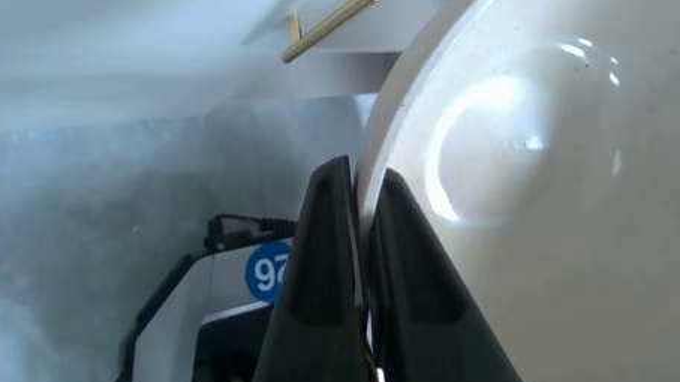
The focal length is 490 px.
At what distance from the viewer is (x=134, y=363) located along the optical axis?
663 millimetres

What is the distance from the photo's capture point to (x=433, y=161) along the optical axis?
171 millimetres

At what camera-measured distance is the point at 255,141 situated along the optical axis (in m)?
0.982

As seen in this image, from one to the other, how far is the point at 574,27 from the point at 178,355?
66.4 centimetres

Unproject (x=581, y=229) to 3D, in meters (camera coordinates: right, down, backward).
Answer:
(0.093, 0.015, -0.191)

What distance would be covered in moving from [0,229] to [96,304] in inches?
7.83

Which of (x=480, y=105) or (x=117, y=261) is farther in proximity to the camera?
(x=117, y=261)

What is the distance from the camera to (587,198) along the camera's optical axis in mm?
190

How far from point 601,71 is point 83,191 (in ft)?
2.782

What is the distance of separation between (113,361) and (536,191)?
87.8 centimetres

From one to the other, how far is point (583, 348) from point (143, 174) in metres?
0.835

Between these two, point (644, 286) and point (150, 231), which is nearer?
point (644, 286)

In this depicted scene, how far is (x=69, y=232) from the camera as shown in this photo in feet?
2.676

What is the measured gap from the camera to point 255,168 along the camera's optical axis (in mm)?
983

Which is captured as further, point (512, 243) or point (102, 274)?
point (102, 274)

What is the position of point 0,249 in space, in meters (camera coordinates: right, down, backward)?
(-0.557, 0.096, -0.767)

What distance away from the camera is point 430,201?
0.574 feet

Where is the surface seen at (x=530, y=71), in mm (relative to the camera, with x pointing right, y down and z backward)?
(65, -41, -168)

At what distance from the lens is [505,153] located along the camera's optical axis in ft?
0.597

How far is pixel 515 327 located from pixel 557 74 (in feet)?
0.304

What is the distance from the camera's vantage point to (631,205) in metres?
0.186
